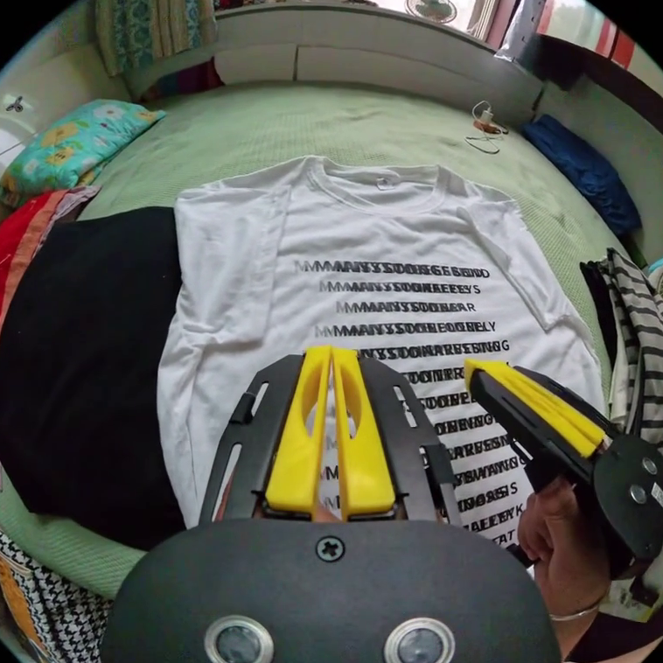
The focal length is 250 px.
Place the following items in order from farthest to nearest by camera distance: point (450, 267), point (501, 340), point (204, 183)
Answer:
point (204, 183)
point (450, 267)
point (501, 340)

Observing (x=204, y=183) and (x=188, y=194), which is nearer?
(x=188, y=194)

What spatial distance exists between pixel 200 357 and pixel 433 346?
28.6cm

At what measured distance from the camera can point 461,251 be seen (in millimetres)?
379

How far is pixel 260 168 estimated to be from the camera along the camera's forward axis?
43.8 cm

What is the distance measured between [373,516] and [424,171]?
1.892 feet

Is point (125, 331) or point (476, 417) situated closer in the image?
point (125, 331)

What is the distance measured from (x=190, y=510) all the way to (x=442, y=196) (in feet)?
2.074

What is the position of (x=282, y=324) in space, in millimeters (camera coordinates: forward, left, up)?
(296, 59, 9)

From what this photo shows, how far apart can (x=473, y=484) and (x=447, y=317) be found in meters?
0.222

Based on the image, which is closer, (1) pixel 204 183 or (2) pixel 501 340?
(2) pixel 501 340

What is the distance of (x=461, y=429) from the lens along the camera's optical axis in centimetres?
26.2

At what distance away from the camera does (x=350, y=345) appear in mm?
294

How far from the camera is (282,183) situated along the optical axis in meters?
0.401

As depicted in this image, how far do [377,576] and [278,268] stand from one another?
32.9 cm

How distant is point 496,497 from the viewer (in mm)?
219

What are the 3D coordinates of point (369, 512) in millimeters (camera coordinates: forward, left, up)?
(57, -11, -50)

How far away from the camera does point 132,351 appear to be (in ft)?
0.744

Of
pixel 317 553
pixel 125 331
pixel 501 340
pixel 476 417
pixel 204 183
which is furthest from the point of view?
pixel 204 183

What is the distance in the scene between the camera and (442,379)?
285 millimetres

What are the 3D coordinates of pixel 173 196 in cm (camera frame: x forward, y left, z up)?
(41.4, 32.5, 29.0)

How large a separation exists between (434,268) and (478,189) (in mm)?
291

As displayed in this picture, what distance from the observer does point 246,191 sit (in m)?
0.383
